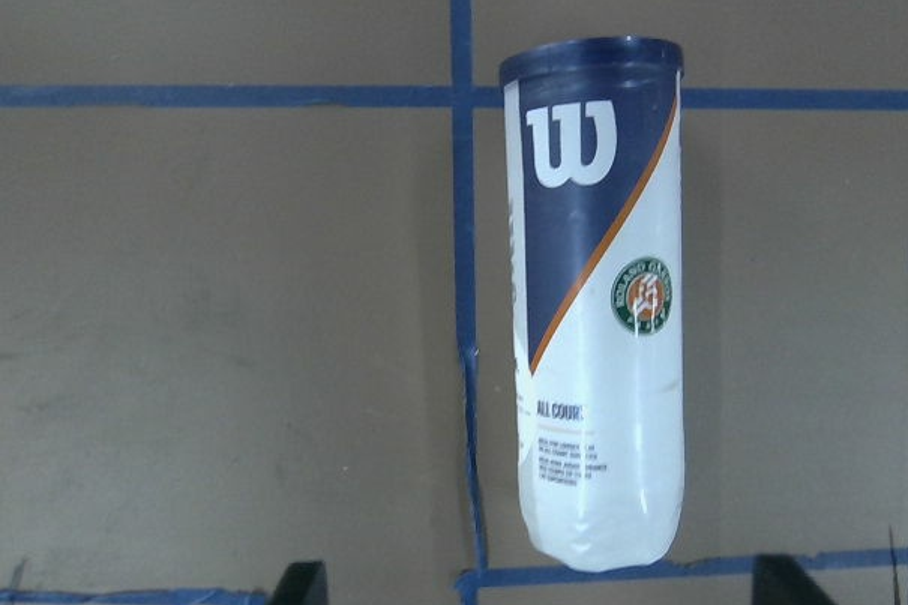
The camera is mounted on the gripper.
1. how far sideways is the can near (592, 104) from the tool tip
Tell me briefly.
Looks like 2.9 centimeters to the right.
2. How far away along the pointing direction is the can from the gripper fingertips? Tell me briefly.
Around 12.0 centimeters to go.
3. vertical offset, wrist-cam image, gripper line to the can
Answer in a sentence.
I'd say 12.8 centimeters up.
